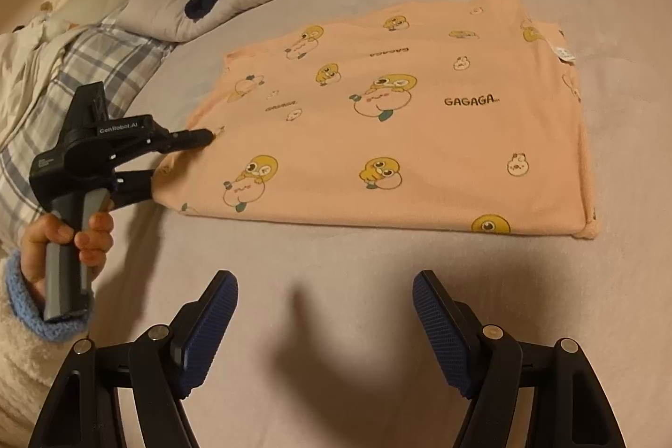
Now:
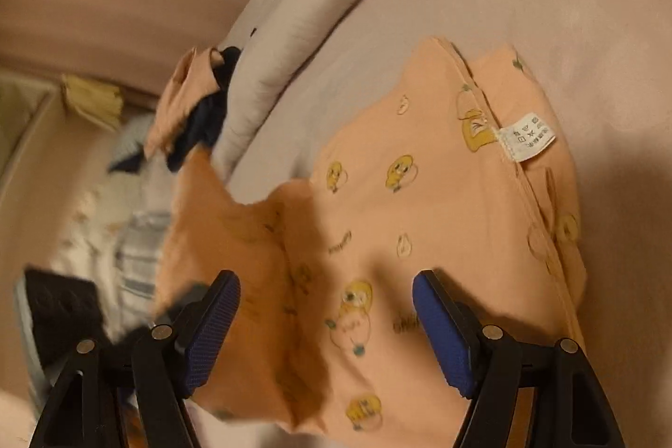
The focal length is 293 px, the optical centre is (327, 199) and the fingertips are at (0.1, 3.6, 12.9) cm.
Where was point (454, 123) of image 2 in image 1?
[516, 29]
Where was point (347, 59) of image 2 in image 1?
out of view
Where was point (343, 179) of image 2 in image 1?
[404, 26]
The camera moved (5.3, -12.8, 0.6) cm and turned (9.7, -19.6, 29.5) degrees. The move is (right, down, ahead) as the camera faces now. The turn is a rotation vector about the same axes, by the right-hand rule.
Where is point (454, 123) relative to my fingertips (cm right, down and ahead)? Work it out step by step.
Match in image 1: (516, 29)
Lens distortion: too large to triangulate
Estimated depth ≈ 13.4 cm
Right of the camera ≈ 6.4 cm
Down from the camera ≈ -3.8 cm
Offset = (right, down, depth) - fingertips = (6.4, -3.8, 13.4) - (0.1, 3.6, 12.9) = (6.3, -7.4, 0.5) cm
Between the fingers? no
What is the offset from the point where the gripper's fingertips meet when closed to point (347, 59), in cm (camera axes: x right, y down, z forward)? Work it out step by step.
Match in image 1: out of view, so can't triangulate
Estimated depth ≈ 27.7 cm
Right of the camera ≈ 2.1 cm
Down from the camera ≈ -14.4 cm
Offset = (right, down, depth) - fingertips = (2.1, -14.4, 27.7) - (0.1, 3.6, 12.9) = (2.0, -18.0, 14.8) cm
Between the fingers? no
